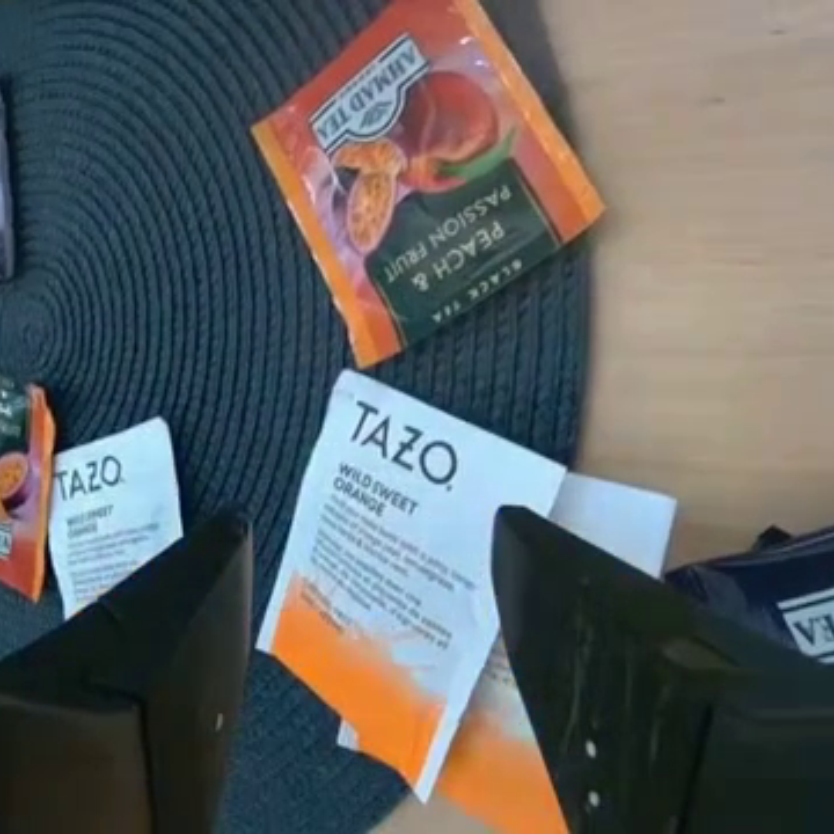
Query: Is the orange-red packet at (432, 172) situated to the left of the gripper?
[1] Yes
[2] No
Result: 2
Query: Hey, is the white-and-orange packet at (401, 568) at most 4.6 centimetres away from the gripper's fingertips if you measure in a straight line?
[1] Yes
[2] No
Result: 2
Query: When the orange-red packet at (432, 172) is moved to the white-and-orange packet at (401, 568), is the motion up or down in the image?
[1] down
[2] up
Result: 1
